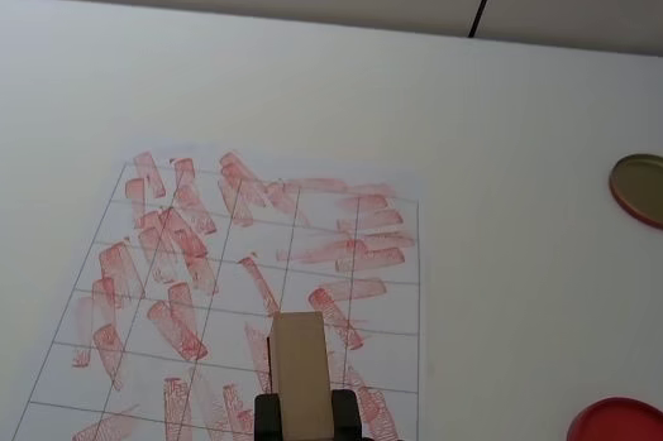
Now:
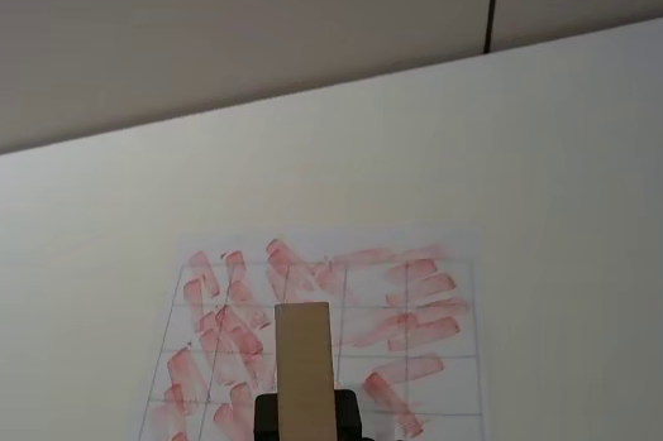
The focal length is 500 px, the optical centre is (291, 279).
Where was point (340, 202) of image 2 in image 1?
[300, 131]
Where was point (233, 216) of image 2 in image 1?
[187, 126]
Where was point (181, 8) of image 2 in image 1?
out of view
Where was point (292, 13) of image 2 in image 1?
out of view
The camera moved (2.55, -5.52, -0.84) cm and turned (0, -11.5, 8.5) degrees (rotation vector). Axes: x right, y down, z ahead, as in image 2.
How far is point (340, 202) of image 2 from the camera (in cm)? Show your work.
Same point in image 1: (300, 131)
Lens distortion: small
With the camera's turn undone = (300, 131) rotated by (0, 11.5, -8.5) degrees = (379, 121)
Parallax in y = 121 - 202 = -81 px
Pixels from centre = 121 - 279 = -158 px
Depth = (focal length × move down - pixels from centre × move ahead) / parallax = (500 × (-5.52) - (-158) × (-0.84)) / (-81) = (-2760 - 132.72) / (-81) = -2892.72 / (-81) = 35.7 cm
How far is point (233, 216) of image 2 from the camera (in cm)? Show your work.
Same point in image 1: (187, 126)
Lens distortion: small
With the camera's turn undone = (187, 126) rotated by (0, 11.5, -8.5) degrees = (268, 139)
Parallax in y = 139 - 216 = -77 px
Pixels from centre = 139 - 279 = -140 px
Depth = (focal length × move down - pixels from centre × move ahead) / parallax = (500 × (-5.52) - (-140) × (-0.84)) / (-77) = (-2760 - 117.6) / (-77) = -2877.6 / (-77) = 37.4 cm
